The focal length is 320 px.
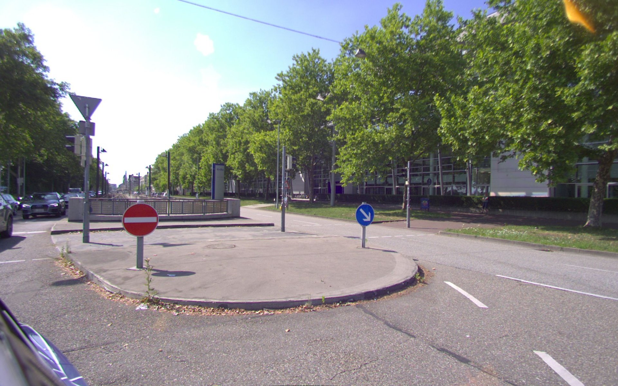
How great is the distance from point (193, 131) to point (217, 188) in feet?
84.5

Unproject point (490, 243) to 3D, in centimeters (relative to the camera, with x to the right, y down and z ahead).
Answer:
(696, 190, 1203)

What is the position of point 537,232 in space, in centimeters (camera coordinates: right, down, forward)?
(1076, 181, 1479)

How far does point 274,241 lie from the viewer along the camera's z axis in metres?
9.42

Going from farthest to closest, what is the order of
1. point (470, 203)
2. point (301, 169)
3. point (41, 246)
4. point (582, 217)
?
point (301, 169), point (470, 203), point (582, 217), point (41, 246)

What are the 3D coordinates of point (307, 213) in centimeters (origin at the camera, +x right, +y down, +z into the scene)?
(34, 184, 2883)

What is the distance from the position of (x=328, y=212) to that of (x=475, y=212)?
13.0m

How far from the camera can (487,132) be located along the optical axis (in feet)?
54.5

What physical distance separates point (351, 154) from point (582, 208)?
57.2 feet

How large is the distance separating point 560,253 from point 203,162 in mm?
53570

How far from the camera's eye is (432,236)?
14.0 m

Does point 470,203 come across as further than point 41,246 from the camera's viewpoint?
Yes

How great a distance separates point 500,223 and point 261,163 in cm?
2218

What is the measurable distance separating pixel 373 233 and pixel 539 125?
27.8ft

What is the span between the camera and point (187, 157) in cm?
6961

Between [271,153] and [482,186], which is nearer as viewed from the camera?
[271,153]

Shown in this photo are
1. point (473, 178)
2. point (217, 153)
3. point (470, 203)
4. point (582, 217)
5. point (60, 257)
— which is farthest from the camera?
point (217, 153)

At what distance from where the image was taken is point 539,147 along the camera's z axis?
44.1ft

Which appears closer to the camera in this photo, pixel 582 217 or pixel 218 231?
pixel 218 231

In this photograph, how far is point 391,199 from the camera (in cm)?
3747

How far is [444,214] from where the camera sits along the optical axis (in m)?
25.9

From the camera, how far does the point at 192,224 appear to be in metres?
14.7

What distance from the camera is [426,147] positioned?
26.2 metres
